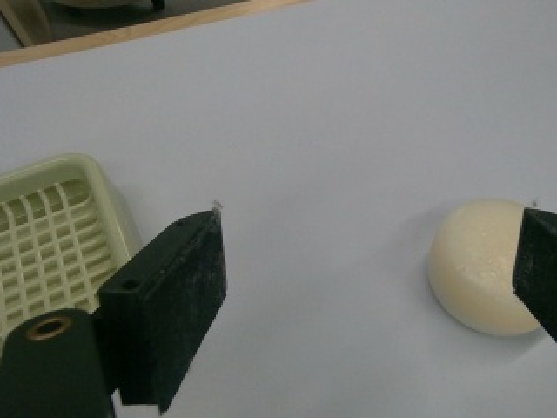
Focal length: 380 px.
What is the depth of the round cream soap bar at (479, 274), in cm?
18.1
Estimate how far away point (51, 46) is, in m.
0.358
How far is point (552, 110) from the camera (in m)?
0.297
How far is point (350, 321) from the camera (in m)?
0.188
